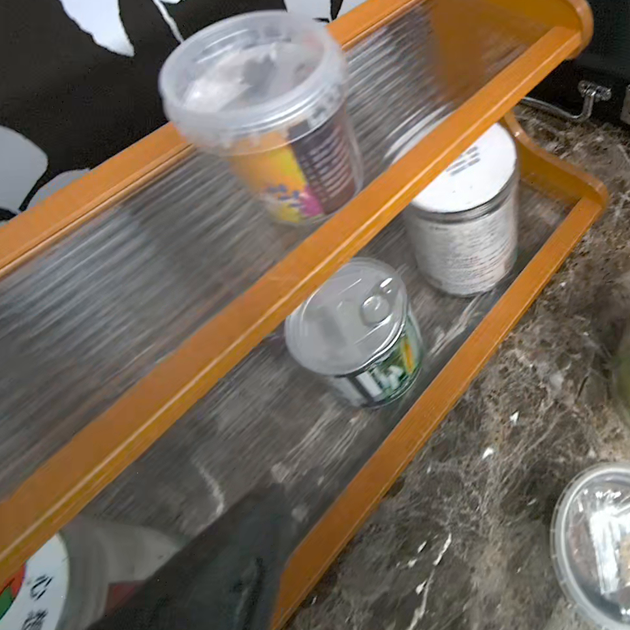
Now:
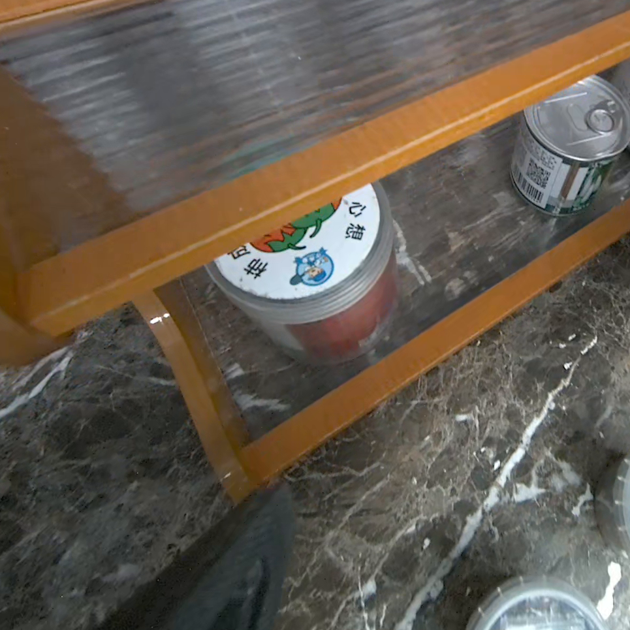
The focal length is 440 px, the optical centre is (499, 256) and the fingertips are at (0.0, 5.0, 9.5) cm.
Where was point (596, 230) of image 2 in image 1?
[421, 409]
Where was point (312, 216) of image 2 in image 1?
out of view
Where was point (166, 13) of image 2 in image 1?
out of view
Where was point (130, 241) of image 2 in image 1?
out of view
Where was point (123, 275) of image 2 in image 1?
out of view
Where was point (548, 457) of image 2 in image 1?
out of view
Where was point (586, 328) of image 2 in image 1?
[437, 528]
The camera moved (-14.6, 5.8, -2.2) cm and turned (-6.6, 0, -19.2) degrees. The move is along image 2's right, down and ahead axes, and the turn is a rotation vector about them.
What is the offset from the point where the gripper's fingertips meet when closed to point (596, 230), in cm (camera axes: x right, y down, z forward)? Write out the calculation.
In image 1: (421, 409)
Lens distortion: small
Without the rotation = (421, 409) rotated by (6.6, 0, 19.2) degrees = (387, 322)
Shift in x = 387 - 596 = -209 px
Pixels from centre = 387 - 499 = -112 px
Depth = (focal length * move right - pixels from centre * move ahead) / shift = (440 * (-14.6) - (-112) * (-2.2)) / (-209) = (-6424 - 246.4) / (-209) = -6670.4 / (-209) = 31.9 cm
Right of the camera = (x - centre x) * depth / focal length = (596 - 499) * 31.9 / 440 = 7.0 cm
Down from the camera = (y - centre y) * depth / focal length = (230 - 256) * 31.9 / 440 = -1.9 cm
Offset = (right, down, depth) - fingertips = (7.0, -1.9, 31.9) - (0.0, 5.0, 9.5) = (7.0, -6.9, 22.4) cm
Would closing now pinch that exact spot? no
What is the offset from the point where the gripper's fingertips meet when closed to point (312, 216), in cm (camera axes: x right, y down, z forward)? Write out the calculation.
In image 1: out of view, so can't triangulate
Estimated depth: about 20.3 cm
Right of the camera = (x - centre x) * depth / focal length = (312 - 499) * 20.3 / 440 = -8.6 cm
Down from the camera = (y - centre y) * depth / focal length = (216 - 256) * 20.3 / 440 = -1.8 cm
Offset = (right, down, depth) - fingertips = (-8.6, -1.8, 20.3) - (0.0, 5.0, 9.5) = (-8.6, -6.8, 10.8) cm
Would closing now pinch that exact spot? no
